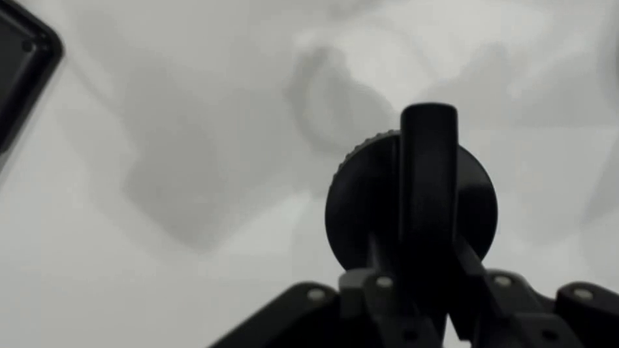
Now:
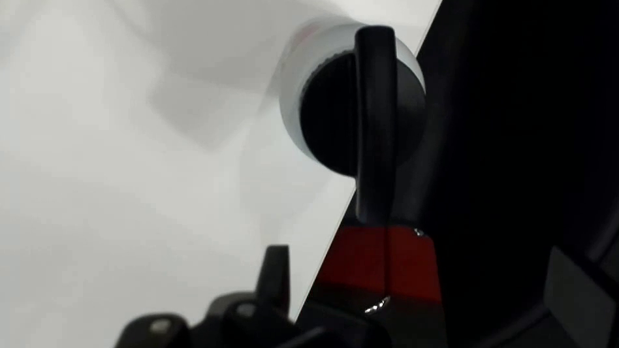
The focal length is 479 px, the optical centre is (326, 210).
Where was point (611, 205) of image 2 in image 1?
out of view
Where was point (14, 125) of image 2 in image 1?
[279, 256]
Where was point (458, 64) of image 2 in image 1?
out of view
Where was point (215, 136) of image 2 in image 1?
[550, 211]
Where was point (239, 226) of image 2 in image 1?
hidden
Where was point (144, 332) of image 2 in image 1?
on the gripper
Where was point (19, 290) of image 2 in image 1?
out of view
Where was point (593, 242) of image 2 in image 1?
out of view
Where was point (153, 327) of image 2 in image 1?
on the gripper
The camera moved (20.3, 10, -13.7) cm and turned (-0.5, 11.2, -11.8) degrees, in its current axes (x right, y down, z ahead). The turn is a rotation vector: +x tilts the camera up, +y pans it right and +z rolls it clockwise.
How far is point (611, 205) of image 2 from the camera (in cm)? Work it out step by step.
In image 1: out of view, so can't triangulate
Estimated depth: about 46.9 cm
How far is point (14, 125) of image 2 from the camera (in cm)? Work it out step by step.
In image 1: (279, 256)
Lens distortion: small
Corrected for the turn = (279, 256) rotated by (0.5, -11.2, 11.8) degrees = (174, 233)
Disparity in x = 174 - 14 = 160 px
Pixels from centre = 174 - 326 = -152 px
Depth = (focal length * move right - pixels from centre * move ahead) / disparity = (479 * 20.3 - (-152) * (-13.7)) / 160 = (9723.7 - 2082.4) / 160 = 7641.3 / 160 = 47.8 cm
